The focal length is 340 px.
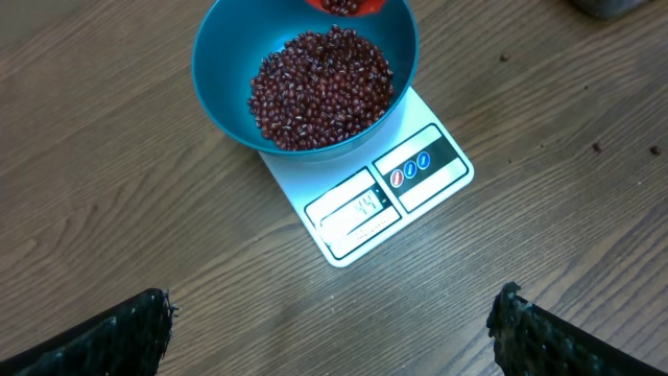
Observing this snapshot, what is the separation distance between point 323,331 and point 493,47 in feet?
1.057

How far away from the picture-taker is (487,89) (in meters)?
0.333

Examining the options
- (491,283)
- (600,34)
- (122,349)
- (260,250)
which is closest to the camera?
(122,349)

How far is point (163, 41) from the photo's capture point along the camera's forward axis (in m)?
0.393

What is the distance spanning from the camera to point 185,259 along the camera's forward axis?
0.320 m

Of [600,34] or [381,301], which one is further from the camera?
[600,34]

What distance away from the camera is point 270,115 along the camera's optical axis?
11.76 inches

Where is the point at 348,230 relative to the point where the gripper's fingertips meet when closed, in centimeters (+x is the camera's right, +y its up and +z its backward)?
(1.2, -0.2, -19.9)

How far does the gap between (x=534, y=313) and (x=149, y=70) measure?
432mm

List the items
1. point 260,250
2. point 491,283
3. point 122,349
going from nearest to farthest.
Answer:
point 122,349 < point 491,283 < point 260,250

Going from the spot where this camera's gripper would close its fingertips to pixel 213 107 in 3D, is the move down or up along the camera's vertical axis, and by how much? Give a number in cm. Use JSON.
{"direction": "up", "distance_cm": 9.5}

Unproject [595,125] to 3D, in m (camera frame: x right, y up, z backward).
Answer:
(0.242, 0.059, -0.312)

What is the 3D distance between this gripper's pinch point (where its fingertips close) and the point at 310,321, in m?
0.215

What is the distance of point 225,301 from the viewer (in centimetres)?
30.5

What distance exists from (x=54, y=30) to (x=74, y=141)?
16.3cm

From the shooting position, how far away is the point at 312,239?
312 mm

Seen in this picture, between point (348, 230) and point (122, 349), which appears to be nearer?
point (122, 349)

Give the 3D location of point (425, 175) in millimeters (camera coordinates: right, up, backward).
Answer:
(79, 11, -299)

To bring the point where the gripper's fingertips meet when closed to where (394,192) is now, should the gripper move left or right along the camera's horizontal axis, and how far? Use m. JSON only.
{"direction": "right", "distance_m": 0.052}

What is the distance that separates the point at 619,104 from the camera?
31.5 cm

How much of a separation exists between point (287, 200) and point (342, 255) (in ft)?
0.254

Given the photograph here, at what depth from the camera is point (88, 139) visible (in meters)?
0.368

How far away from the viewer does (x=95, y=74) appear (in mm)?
390

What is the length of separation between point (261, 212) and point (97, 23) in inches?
12.89

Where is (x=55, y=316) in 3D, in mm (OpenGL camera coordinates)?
(-265, -121, -318)

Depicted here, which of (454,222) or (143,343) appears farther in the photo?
(454,222)

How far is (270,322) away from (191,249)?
103 millimetres
